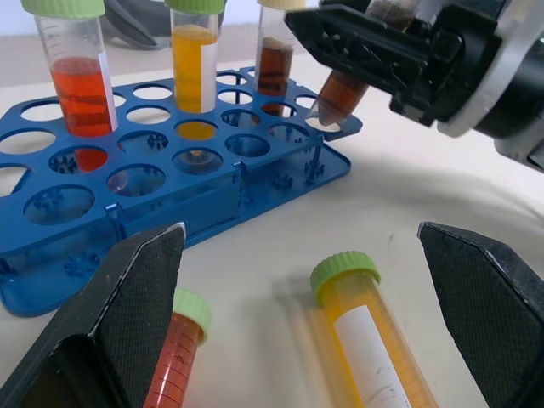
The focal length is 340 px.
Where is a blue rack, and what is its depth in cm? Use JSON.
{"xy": [256, 148], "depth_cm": 21.7}
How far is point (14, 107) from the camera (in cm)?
21.0
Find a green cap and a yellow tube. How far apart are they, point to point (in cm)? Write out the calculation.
Green cap: at (352, 261), depth ≈ 15.9 cm
Yellow tube: at (380, 363), depth ≈ 12.7 cm
Difference in the image plane ≈ 3.4 cm
Depth difference = 15.9 - 12.7 = 3.2 cm
Distance = sqrt(difference in the image plane^2 + depth difference^2) = sqrt(3.4^2 + 3.2^2) = 4.7 cm
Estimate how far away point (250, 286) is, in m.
0.18
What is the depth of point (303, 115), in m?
0.25
